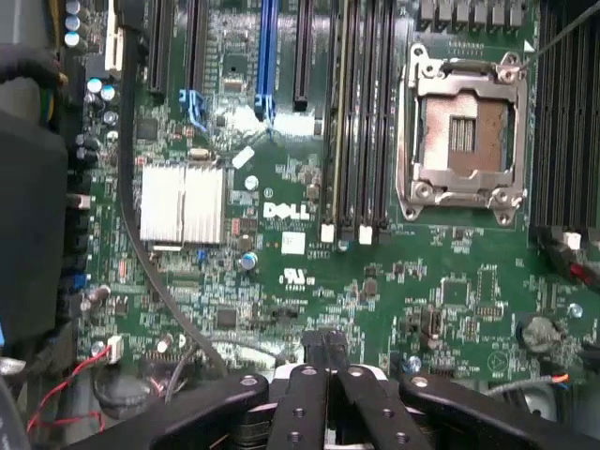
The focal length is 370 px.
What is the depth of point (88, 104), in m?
0.20
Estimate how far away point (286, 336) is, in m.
0.21
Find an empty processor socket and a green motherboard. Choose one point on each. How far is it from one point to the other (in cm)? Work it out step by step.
Empty processor socket: pixel (460, 136), depth ≈ 21.3 cm
Green motherboard: pixel (308, 282), depth ≈ 21.3 cm
Difference across the image ≈ 12.2 cm
Depth difference = 21.3 - 21.3 = 0.0 cm
Straight-line distance = √(difference across the image² + depth difference²) = √(12.2² + 0.0²) = 12.2 cm
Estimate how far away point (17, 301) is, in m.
0.16
